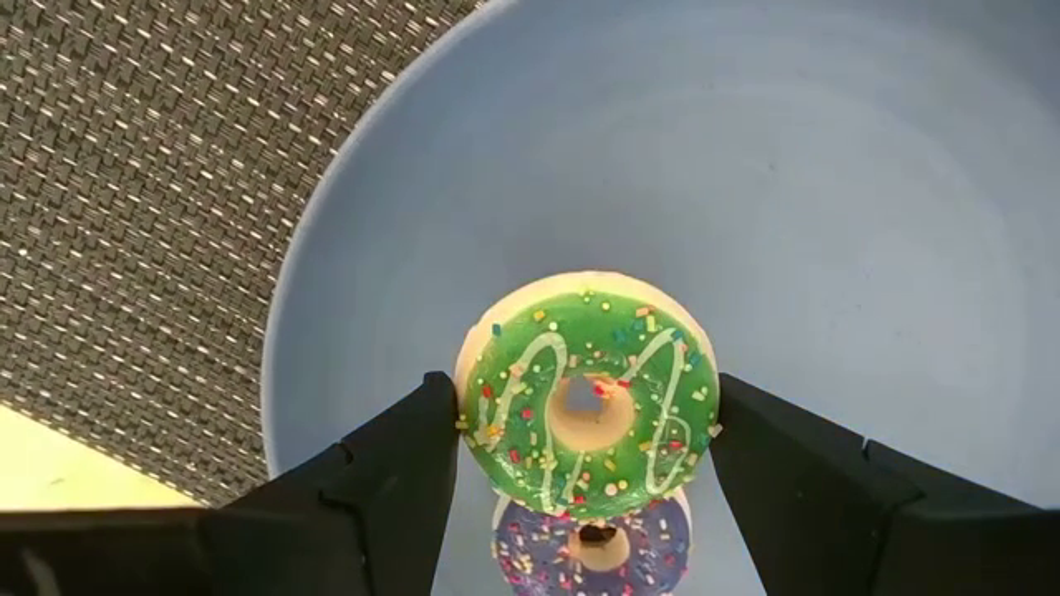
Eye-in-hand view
Question: Would the tiny green donut at (x=587, y=325) make it through a 10 cm-wide passage? (yes/no)
Answer: Yes

Question: Distance of the tiny purple donut at (x=560, y=557) from the lens? Roughly is fine.
Answer: Approx. 13 cm

